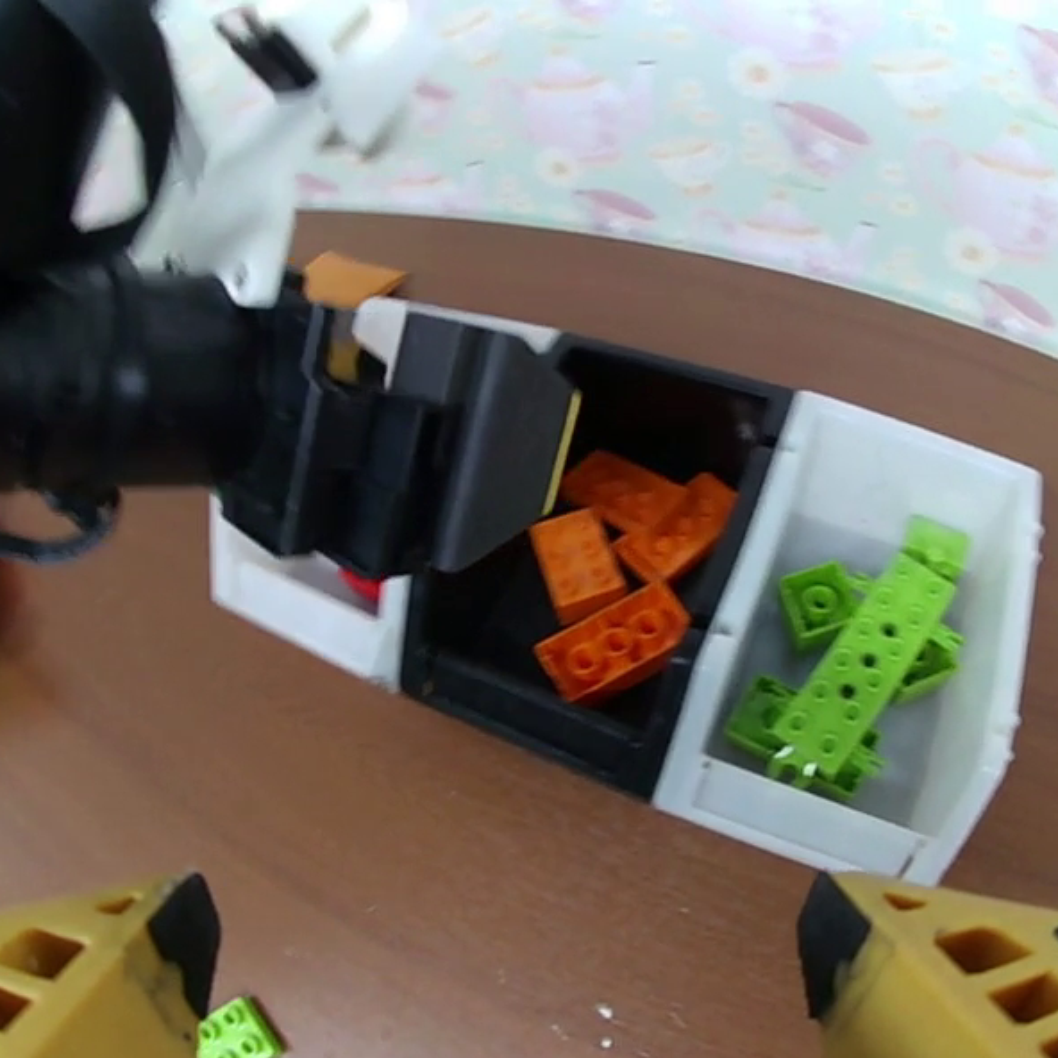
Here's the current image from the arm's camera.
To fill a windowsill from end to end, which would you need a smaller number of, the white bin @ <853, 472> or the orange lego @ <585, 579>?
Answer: The white bin
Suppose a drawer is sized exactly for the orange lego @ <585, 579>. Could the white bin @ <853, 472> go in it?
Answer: No
